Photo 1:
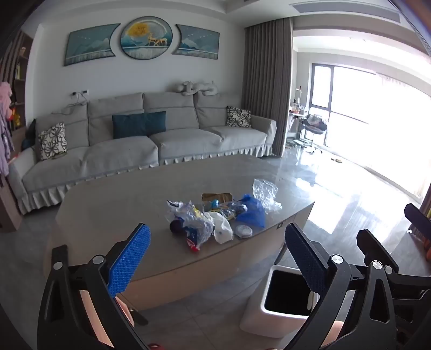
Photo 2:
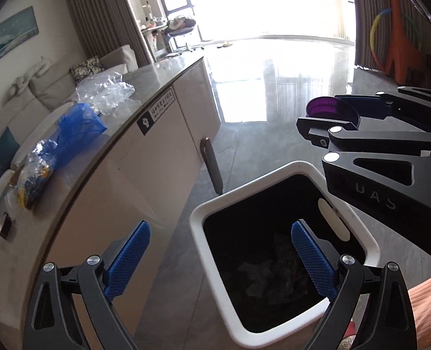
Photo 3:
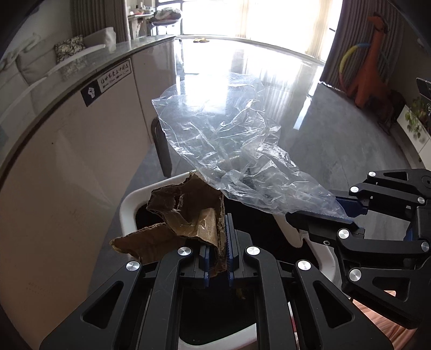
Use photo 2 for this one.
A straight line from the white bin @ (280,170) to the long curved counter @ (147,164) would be 0.21 meters long.
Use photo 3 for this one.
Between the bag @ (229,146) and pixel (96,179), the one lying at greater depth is pixel (96,179).
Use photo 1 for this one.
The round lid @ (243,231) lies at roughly 0.51 meters from the camera.
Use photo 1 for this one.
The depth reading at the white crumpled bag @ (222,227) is 0.48 meters.
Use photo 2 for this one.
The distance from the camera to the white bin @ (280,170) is 0.26 meters.
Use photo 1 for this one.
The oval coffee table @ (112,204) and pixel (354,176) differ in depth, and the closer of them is the oval coffee table @ (112,204).
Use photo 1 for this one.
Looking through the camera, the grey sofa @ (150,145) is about 1.45 meters away.
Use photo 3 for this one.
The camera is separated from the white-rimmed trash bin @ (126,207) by 0.17 meters.
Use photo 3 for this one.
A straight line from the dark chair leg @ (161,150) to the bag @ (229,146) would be 0.36 meters long.
